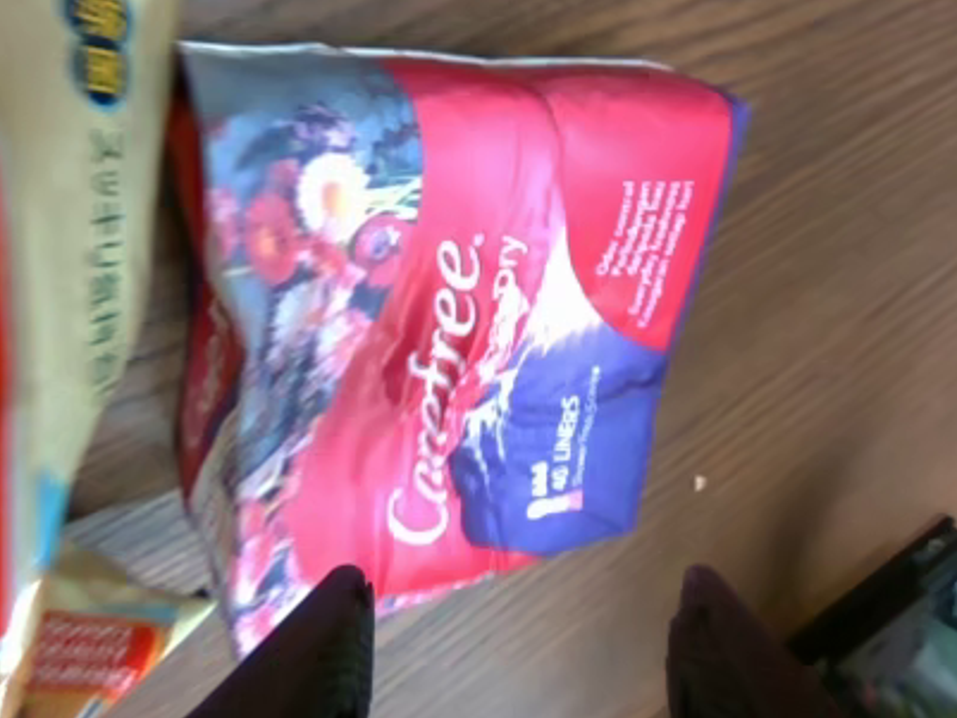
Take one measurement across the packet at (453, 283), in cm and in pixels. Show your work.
True span ≈ 12.4 cm
Edges: (447, 587), (458, 57)
Span in the image = √((458 - 447)² + (587 - 57)²) = 530 px
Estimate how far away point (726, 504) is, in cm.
34.5
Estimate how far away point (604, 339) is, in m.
0.183
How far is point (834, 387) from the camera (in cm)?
34.5
